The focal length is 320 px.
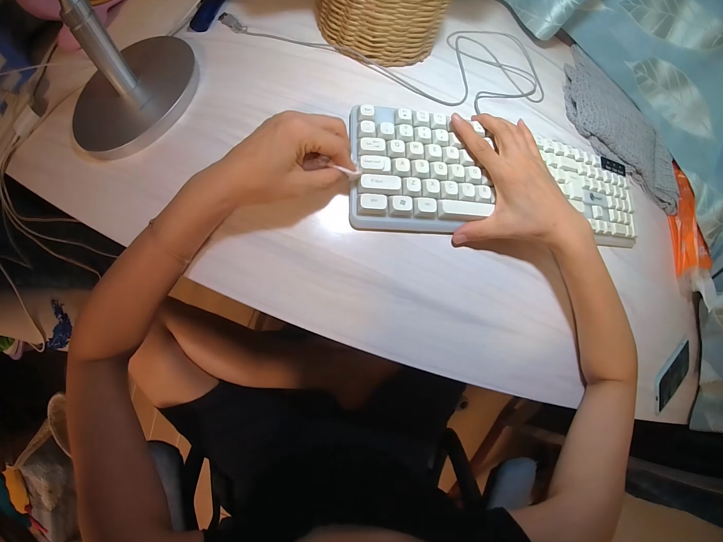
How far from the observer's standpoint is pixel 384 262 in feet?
0.941

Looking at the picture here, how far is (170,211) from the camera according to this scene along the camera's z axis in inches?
8.44

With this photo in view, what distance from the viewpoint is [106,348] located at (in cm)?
19.5

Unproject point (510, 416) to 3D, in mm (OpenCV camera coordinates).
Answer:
(605, 589, 1077)

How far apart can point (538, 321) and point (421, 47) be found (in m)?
0.340

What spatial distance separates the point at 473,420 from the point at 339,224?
1.055 metres

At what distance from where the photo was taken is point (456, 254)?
299 millimetres

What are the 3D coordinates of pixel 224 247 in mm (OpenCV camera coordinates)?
(-123, -21, 265)

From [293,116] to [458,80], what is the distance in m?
0.243

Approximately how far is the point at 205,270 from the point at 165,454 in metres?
0.275

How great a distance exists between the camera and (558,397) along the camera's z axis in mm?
303

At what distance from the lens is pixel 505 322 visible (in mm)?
296

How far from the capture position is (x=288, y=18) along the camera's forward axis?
1.020 ft

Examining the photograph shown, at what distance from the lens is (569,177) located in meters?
0.312

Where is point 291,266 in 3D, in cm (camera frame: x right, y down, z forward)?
(-6.1, -0.4, 27.4)

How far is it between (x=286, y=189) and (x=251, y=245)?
7.1 cm

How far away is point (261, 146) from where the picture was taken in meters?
0.213
